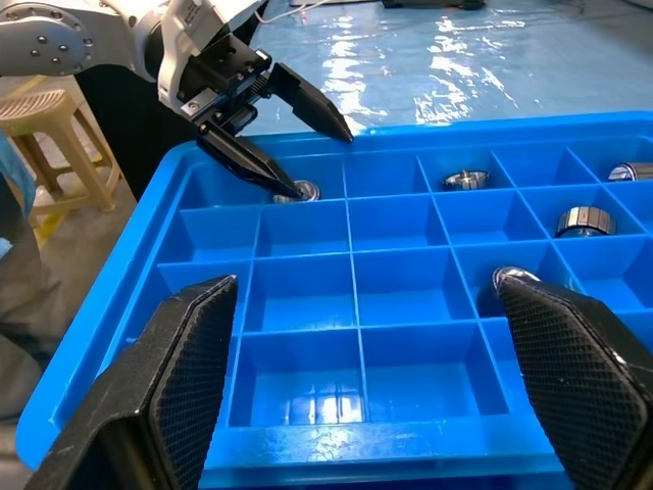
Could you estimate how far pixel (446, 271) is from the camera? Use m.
0.222 metres
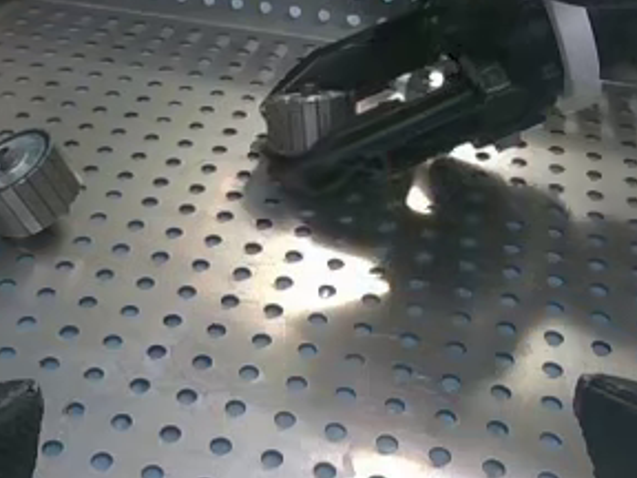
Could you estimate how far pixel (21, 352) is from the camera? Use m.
0.257 metres
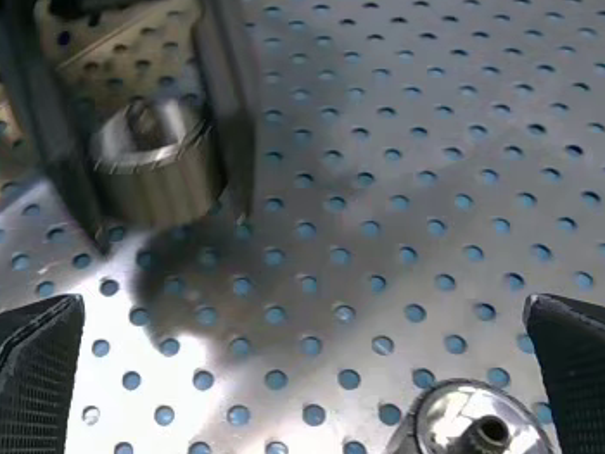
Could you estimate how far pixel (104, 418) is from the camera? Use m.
0.186 metres
